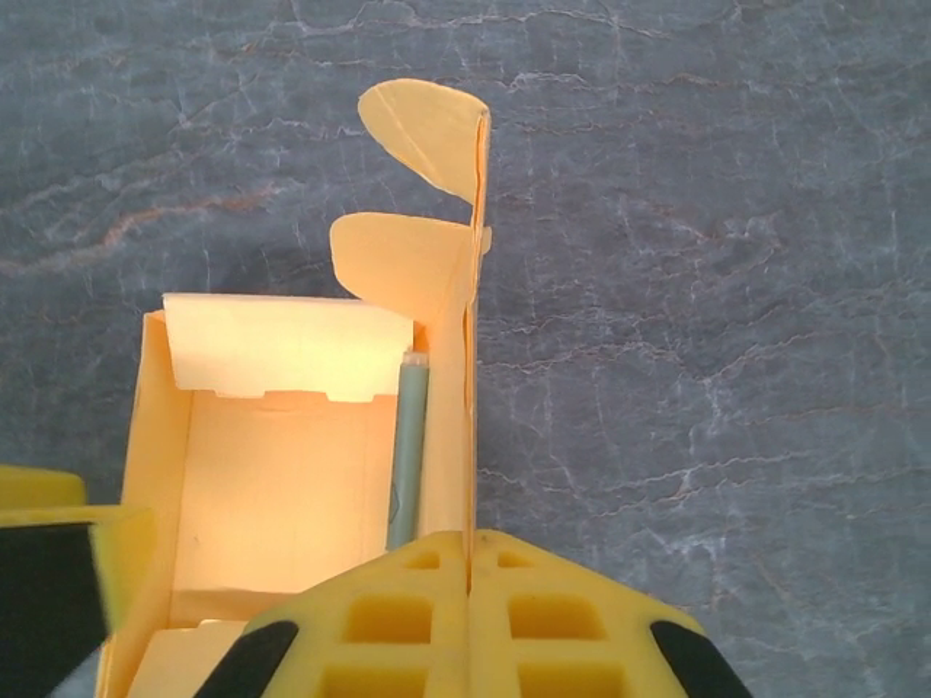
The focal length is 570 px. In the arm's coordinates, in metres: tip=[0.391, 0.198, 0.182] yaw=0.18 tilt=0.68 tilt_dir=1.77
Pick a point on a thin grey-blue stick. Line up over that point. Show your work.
Thin grey-blue stick: at (406, 451)
Where the gripper would land: (476, 505)
Offset right in the image ≈ -0.029 m
Offset up in the image ≈ 0.024 m
Image right, in the arm's axes = (cos(yaw), sin(yaw)) = (cos(0.18), sin(0.18)) = (0.984, 0.179)
Image up, in the arm's axes = (-sin(yaw), cos(yaw)) = (-0.179, 0.984)
Move = offset right * image right + offset up * image up = -0.029 * (0.984, 0.179) + 0.024 * (-0.179, 0.984) = (-0.033, 0.018) m
Goal = tip + move = (0.391, 0.198) + (-0.033, 0.018) = (0.358, 0.216) m
Length of the move = sqrt((-0.033)^2 + 0.018^2) = 0.038 m
Lined up before moving (within 0.02 m)? 0.038 >= 0.02, so no
